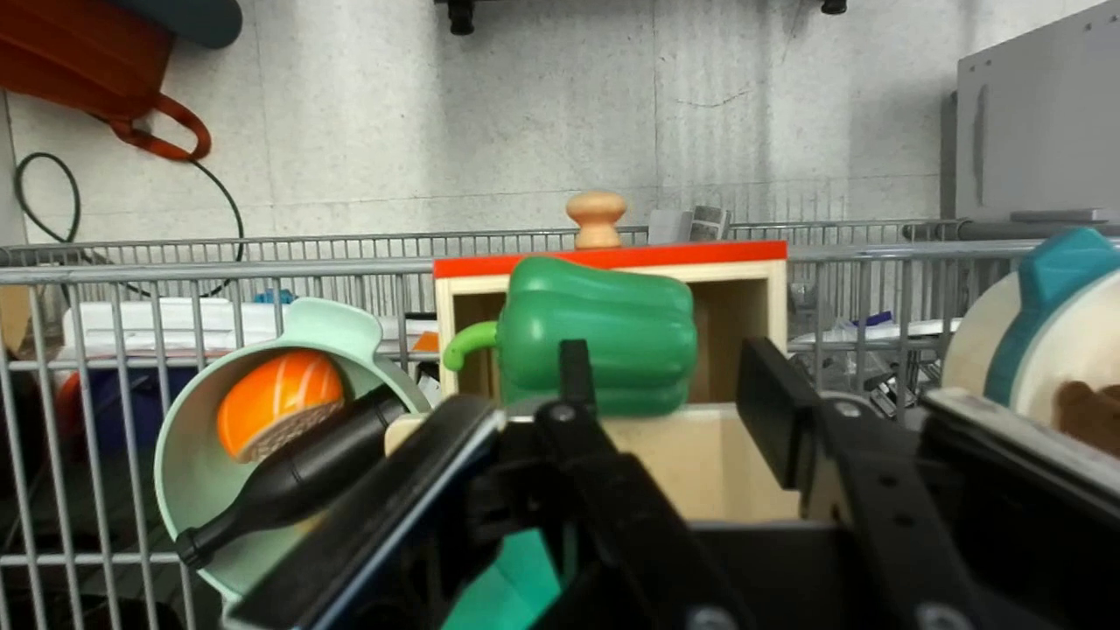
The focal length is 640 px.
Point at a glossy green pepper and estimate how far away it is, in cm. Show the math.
Pixel: (616, 310)
Edges: (473, 324), (695, 350)
Apparent size = √((695 − 473)² + (350 − 324)²) = 224 px
Physical size ≈ 6.6 cm
Distance from the camera = focal length × physical size ÷ apparent size = 640 × 6.6 ÷ 224 = 18.9 cm
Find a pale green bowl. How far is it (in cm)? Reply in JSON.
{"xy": [187, 455], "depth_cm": 27.7}
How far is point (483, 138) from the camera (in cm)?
97.7
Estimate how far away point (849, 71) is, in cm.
95.7
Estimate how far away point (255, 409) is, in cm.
27.1
